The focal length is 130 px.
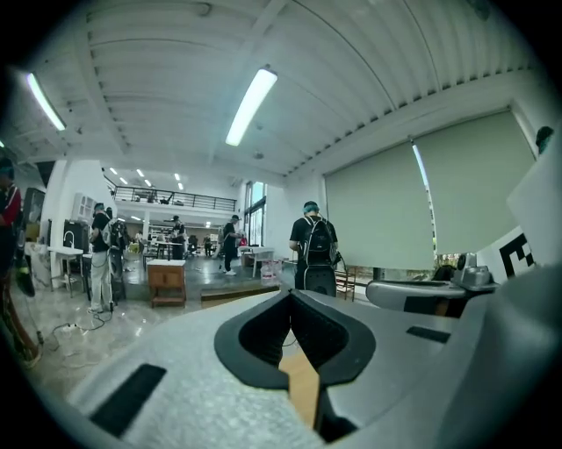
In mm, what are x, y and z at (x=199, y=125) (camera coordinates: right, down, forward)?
(-1301, -1504, 1514)

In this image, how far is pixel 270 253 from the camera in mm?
3275

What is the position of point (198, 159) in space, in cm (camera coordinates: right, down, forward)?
(-170.8, -130.2, 217.0)

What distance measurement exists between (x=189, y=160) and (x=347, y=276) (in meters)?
3.372

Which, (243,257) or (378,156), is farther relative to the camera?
(243,257)

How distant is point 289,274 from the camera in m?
2.226

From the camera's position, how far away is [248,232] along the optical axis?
5458mm

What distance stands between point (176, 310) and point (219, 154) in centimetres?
286.0

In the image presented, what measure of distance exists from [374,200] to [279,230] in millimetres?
2318

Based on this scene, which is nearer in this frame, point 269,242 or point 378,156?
point 378,156

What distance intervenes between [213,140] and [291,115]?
1.208 m

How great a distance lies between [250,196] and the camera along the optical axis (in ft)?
17.778

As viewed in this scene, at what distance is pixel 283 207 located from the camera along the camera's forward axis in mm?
3412

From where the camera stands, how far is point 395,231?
60.53 inches

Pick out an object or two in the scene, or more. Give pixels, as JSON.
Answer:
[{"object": "backpack", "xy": [313, 251]}]

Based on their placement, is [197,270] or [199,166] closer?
[199,166]

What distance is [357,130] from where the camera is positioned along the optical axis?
1.688 meters

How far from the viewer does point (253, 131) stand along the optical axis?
1.802 m
